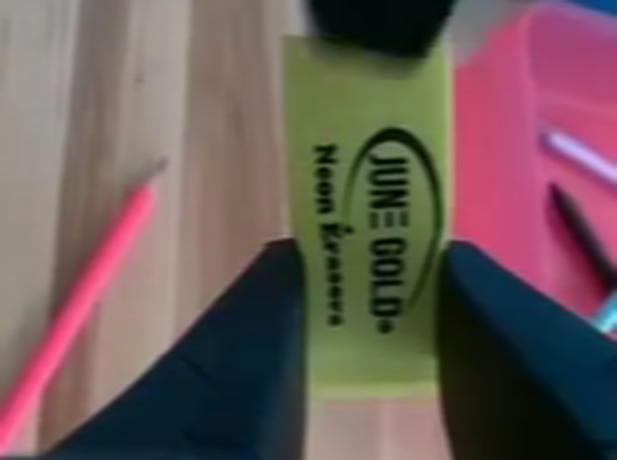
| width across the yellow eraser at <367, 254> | 1.8cm |
